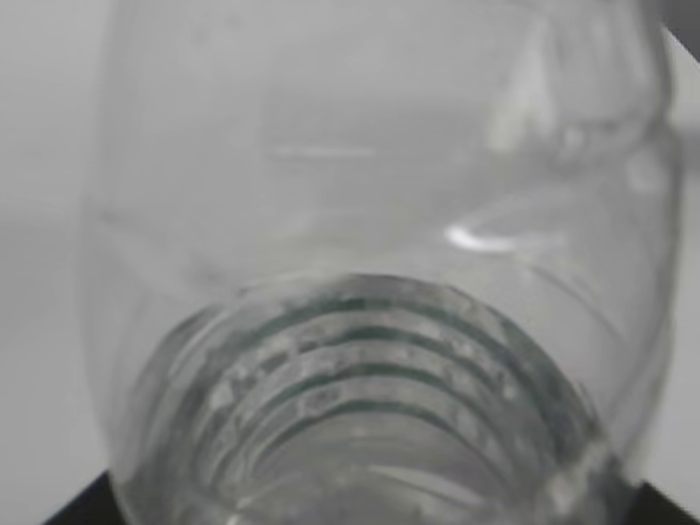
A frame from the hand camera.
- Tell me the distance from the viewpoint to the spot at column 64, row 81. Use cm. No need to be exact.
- About 34cm
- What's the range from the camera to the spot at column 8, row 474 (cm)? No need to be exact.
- About 16cm
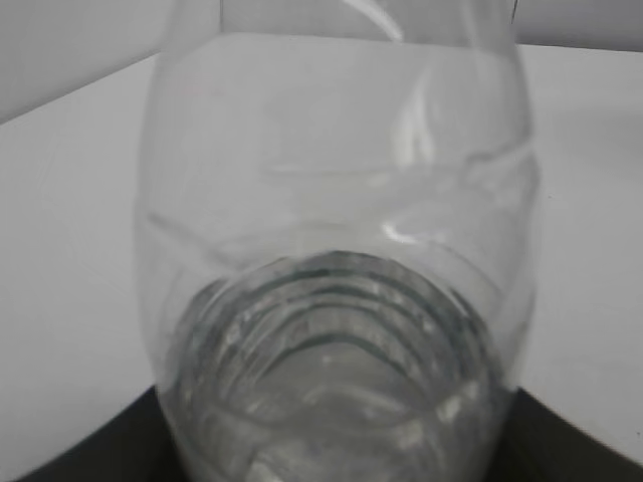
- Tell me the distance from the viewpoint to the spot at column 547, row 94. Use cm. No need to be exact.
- About 42cm
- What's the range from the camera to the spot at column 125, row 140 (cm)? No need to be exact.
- About 35cm
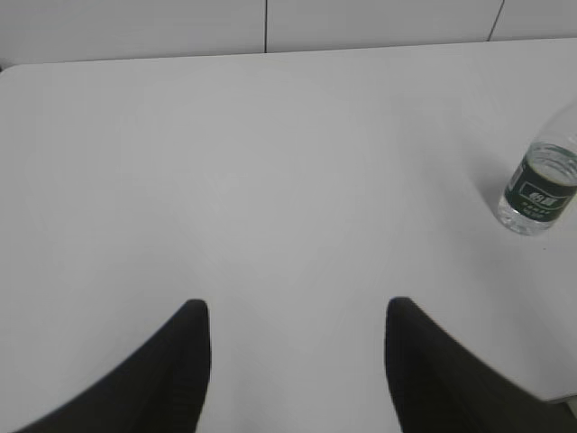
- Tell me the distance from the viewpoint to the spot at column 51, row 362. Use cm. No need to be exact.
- About 36cm
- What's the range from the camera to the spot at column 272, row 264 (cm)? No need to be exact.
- About 43cm
